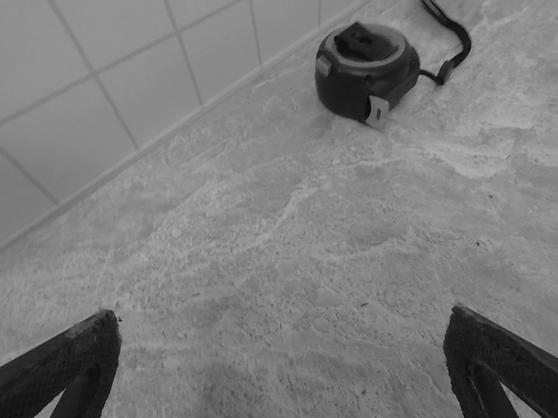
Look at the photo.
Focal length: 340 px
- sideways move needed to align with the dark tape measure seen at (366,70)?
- 4.5 centimetres to the right
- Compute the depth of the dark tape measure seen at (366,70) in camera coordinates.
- 18.0 centimetres
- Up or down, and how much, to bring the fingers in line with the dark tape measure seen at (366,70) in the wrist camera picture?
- 5.6 centimetres up
